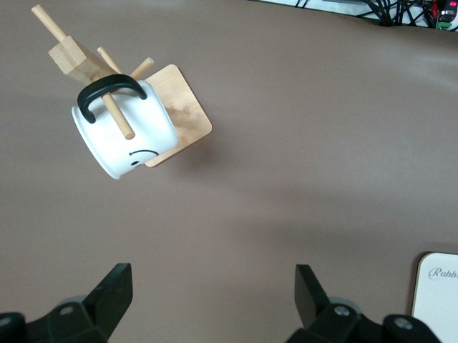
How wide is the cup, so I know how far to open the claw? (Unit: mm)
That'd be about 90 millimeters.

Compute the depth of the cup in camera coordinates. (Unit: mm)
Around 298 millimeters.

